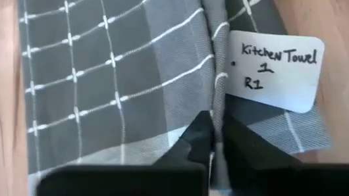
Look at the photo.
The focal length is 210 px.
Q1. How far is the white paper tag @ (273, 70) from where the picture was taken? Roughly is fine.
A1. 11 cm

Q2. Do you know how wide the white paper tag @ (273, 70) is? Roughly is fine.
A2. 5 cm

